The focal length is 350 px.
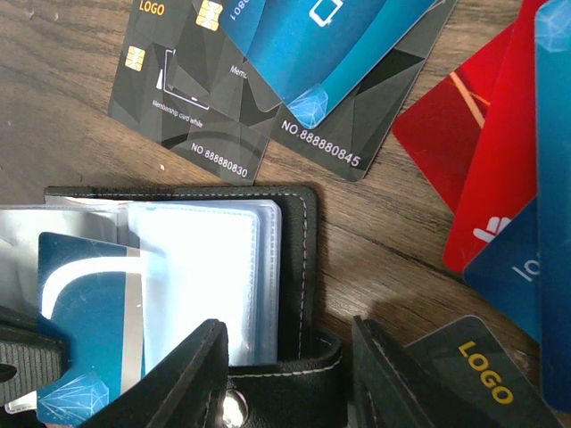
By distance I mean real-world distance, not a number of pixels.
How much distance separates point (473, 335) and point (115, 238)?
124 mm

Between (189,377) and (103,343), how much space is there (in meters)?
0.09

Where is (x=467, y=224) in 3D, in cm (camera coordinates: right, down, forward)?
(4.4, 0.2, 8.2)

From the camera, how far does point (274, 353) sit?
0.10m

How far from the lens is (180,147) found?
130 mm

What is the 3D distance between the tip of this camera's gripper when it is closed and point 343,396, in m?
0.02

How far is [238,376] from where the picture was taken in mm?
94

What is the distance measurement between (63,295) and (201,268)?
64 mm

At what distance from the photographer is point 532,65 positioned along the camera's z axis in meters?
0.07

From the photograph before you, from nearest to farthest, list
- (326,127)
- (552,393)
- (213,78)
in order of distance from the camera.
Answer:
(552,393) < (326,127) < (213,78)

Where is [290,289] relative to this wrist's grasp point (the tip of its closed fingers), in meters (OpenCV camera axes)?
(0.000, -0.012, 0.007)

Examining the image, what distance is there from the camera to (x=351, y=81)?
9.4 centimetres

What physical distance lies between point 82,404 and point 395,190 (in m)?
0.15

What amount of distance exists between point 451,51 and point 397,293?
0.203 ft

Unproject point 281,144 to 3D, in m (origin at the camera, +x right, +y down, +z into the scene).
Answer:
(-0.001, -0.022, 0.107)

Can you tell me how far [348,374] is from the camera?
100mm

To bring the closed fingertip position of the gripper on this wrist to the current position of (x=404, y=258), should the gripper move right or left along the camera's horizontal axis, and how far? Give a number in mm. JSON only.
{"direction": "right", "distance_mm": 30}

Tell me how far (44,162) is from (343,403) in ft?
0.62

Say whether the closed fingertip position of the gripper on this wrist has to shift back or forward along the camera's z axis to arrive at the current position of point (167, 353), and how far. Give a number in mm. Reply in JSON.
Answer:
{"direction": "forward", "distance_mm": 30}

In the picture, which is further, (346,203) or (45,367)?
(45,367)

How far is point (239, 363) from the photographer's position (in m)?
0.11

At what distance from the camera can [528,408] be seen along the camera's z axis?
7.8 cm

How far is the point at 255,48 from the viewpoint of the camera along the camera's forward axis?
0.357 feet

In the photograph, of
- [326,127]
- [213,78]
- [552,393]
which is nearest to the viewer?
[552,393]

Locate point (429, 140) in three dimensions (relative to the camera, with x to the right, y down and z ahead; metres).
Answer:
(0.036, -0.018, 0.086)

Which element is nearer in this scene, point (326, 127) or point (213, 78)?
point (326, 127)

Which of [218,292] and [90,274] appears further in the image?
[90,274]
